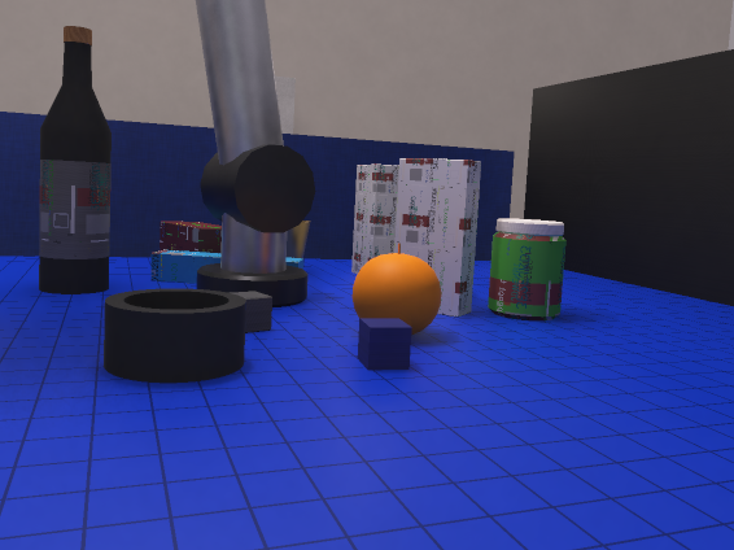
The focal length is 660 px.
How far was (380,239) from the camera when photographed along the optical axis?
3.179 feet

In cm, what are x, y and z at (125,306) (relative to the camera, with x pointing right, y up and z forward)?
(-16.7, -2.2, 45.4)

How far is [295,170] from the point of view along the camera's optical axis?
0.729m

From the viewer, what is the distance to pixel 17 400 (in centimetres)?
39.9

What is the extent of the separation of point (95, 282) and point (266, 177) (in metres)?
0.239

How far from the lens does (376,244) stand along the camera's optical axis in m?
0.968

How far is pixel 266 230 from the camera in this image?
720mm

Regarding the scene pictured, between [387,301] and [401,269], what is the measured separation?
0.032 metres

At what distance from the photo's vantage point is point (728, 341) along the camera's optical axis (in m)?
0.684

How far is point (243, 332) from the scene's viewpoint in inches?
19.33

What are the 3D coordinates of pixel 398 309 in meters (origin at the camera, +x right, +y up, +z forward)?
(0.028, -0.030, 0.586)

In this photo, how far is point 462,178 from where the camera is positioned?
2.344 ft

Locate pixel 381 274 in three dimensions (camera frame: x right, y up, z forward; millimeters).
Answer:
(13, 1, 592)

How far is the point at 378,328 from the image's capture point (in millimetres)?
503
